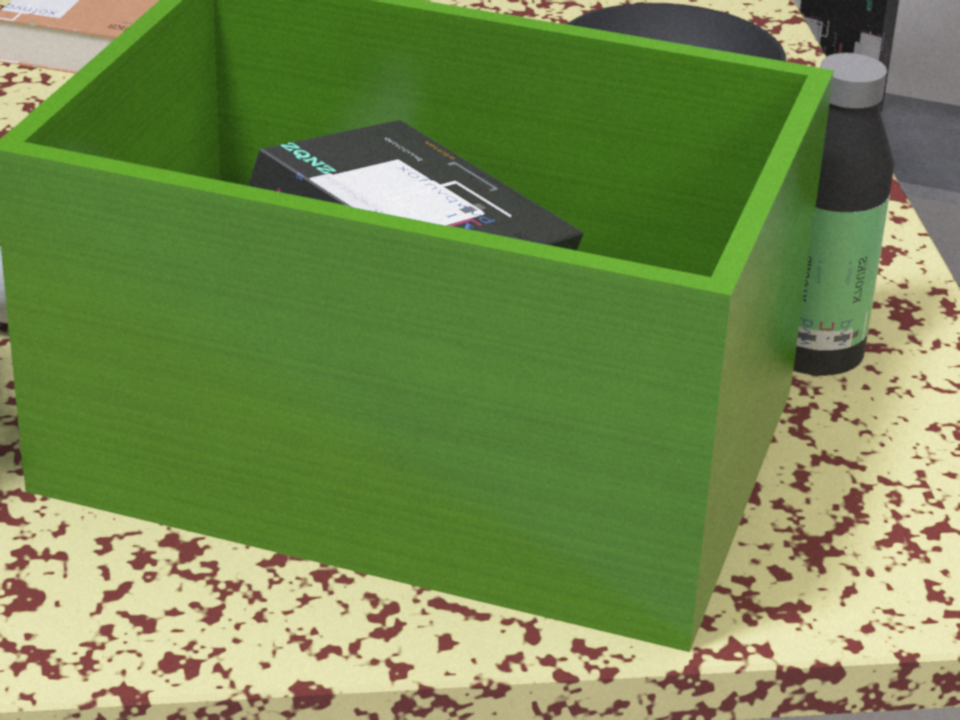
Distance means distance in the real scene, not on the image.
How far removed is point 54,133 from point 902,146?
54.82 inches

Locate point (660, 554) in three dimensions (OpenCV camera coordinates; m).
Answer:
(0.071, 0.077, 0.853)

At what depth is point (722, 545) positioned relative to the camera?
0.905m

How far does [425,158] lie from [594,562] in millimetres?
207

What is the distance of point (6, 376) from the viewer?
1.023 m

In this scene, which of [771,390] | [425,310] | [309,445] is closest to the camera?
[425,310]

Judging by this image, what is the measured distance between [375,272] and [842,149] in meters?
0.267

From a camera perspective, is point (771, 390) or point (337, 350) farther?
point (771, 390)

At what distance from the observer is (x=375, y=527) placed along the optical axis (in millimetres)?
894

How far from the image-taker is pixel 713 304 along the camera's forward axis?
0.785 metres

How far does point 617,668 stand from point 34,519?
0.262 meters

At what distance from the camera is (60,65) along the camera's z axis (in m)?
1.295

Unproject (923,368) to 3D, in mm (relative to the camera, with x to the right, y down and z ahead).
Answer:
(217, 4, 1055)

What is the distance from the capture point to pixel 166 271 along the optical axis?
0.859 meters

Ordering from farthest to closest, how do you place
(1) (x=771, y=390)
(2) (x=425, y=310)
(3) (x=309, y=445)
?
(1) (x=771, y=390), (3) (x=309, y=445), (2) (x=425, y=310)

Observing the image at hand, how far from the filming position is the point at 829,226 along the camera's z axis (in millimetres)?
1001

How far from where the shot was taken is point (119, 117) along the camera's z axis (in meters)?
0.940

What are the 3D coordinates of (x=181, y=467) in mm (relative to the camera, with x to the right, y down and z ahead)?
(-126, 45, 911)

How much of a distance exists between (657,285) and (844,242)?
243 mm

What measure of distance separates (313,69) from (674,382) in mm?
293

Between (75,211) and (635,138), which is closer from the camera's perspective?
(75,211)

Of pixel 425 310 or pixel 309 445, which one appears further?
pixel 309 445

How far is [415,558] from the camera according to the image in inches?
35.25
